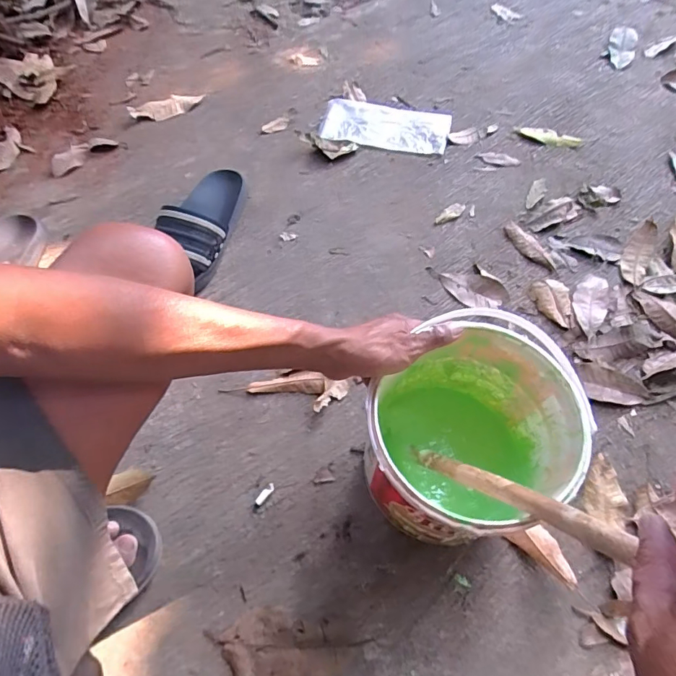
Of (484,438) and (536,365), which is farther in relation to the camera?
(484,438)

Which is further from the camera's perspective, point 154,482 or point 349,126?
point 349,126

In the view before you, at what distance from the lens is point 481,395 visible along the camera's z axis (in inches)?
21.78

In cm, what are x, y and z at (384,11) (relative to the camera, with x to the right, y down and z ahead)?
(11.4, -79.9, 112.6)

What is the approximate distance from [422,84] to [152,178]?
22.92 inches

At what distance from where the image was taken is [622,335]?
0.64 meters

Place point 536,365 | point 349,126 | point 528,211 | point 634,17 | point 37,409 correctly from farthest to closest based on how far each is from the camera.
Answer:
point 634,17, point 349,126, point 528,211, point 536,365, point 37,409

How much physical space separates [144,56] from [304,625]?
3.750 ft

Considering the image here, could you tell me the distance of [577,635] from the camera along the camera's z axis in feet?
1.55

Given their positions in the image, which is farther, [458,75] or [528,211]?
[458,75]

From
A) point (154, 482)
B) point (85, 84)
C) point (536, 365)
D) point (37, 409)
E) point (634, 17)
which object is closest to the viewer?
point (37, 409)

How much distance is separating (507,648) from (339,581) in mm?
180

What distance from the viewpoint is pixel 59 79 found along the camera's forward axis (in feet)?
3.17

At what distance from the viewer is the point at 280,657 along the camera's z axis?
1.511 ft

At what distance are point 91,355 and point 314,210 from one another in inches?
22.22

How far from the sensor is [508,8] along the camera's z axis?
1135 mm

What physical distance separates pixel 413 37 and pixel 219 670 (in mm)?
1232

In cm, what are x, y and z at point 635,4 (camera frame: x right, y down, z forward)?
(74.2, -83.0, 114.5)

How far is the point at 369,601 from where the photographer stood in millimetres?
489

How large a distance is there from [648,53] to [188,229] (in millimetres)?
1094

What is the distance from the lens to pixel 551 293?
677 millimetres

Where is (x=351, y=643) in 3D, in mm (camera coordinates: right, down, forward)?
(14, 310, 466)

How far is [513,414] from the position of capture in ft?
1.70
